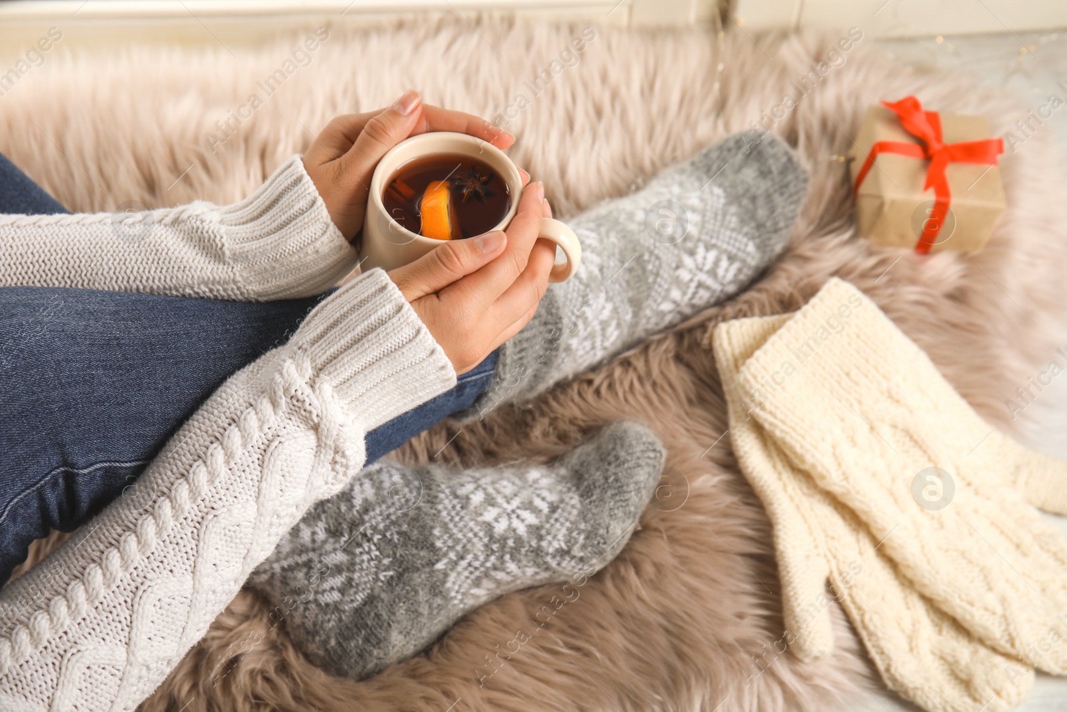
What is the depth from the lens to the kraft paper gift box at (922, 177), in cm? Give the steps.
Edges: (915, 97), (915, 251)
True size across the view ≈ 18.8 cm
Size in pixels = 251 − 97 = 154 px
Focal length ≈ 720 px
Depth = focal length × true size / size in pixels = 720 × 18.8 / 154 = 87.9 cm
